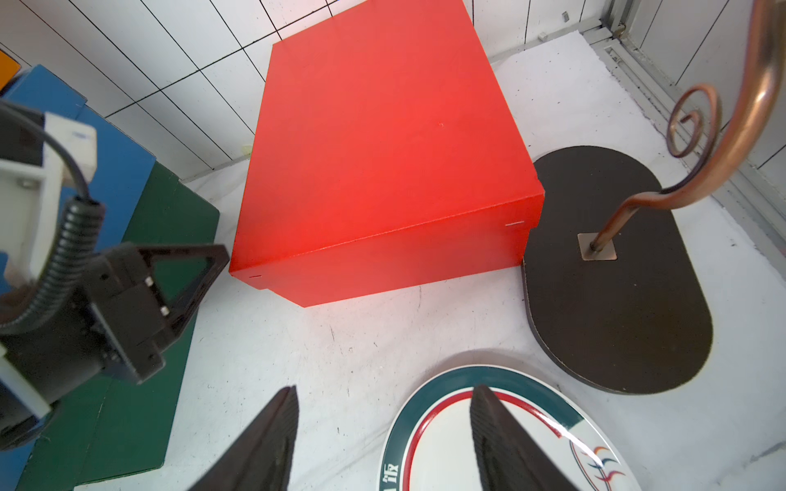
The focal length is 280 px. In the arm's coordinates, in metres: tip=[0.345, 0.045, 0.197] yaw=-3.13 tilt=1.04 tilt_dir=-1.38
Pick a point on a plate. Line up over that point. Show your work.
Plate: pixel (447, 375)
Spot straight below the gripper: (445, 415)
Gap right in the image ≈ 0.005 m
Gap up in the image ≈ 0.029 m
Image right, in the arm's axes = (cos(yaw), sin(yaw)) = (cos(-3.13), sin(-3.13)) = (-1.000, -0.012)
Image up, in the arm's axes = (-sin(yaw), cos(yaw)) = (0.012, -1.000)
Move = gap right × image right + gap up × image up = 0.005 × (-1.000, -0.012) + 0.029 × (0.012, -1.000) = (-0.005, -0.029) m
New position = tip + move = (0.345, 0.045) + (-0.005, -0.029) = (0.340, 0.016) m
Distance to move = √((-0.005)² + (-0.029)²) = 0.029 m
Lined up before moving (within 0.02 m)? 0.029 ≥ 0.02, so no
